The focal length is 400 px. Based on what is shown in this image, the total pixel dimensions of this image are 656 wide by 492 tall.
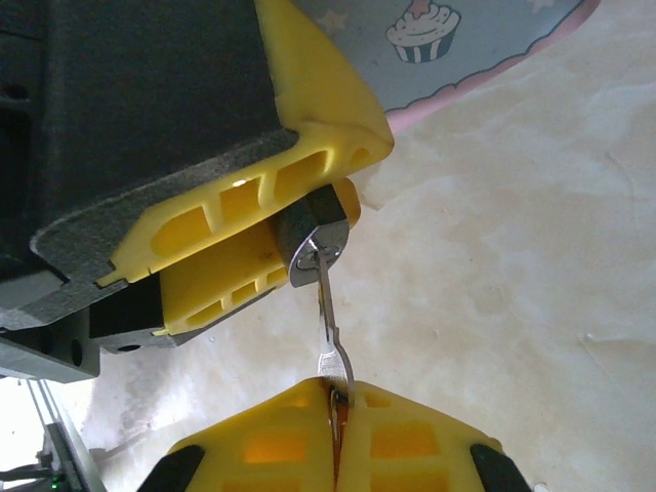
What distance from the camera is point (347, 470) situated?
0.06 meters

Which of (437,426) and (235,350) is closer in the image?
(437,426)

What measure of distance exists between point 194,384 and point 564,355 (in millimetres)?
208

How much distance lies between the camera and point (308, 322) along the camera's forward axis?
7.01 inches

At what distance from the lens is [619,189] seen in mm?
102

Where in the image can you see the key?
[328, 332]

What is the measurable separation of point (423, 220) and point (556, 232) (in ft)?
0.14

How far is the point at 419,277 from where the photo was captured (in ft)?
0.46

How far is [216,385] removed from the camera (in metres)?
0.23

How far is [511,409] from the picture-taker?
0.381 ft

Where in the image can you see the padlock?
(305,247)

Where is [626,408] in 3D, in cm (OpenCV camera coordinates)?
(7.3, 4.0, 9.8)

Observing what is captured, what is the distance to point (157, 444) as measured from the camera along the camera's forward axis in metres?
0.28

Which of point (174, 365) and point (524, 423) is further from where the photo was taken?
point (174, 365)

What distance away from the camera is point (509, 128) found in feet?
0.40

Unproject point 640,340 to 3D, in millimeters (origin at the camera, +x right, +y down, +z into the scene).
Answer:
(76, 23, 97)

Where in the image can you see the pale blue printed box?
[461,42]

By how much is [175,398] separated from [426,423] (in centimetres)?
23.4

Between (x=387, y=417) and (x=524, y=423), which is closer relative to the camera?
(x=387, y=417)

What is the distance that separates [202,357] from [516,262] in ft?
0.62
